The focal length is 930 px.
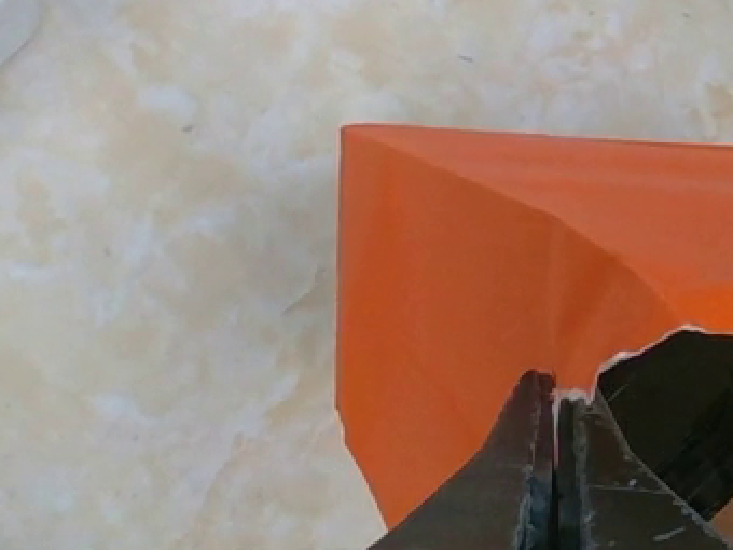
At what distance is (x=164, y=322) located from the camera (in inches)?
16.68

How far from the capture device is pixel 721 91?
43.5 centimetres

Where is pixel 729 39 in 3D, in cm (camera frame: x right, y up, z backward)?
(18.0, 11.8, -44.0)

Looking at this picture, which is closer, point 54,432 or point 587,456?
point 587,456

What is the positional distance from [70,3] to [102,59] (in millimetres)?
30

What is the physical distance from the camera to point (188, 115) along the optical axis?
0.439 metres

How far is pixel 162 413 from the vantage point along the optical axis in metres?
0.417

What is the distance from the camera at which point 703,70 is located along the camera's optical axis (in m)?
0.437

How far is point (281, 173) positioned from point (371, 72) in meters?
0.063

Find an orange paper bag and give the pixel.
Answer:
[535,251]

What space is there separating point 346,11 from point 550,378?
0.337 meters

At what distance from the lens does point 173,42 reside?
0.445 m

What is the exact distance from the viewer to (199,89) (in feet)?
1.447

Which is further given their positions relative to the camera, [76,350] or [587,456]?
[76,350]

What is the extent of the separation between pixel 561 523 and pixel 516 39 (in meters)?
0.380

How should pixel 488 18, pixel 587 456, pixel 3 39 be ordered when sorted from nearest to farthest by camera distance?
pixel 587 456 → pixel 3 39 → pixel 488 18

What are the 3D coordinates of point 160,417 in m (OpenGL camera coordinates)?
(-0.084, -0.060, -0.417)

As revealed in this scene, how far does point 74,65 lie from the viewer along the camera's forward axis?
444 millimetres
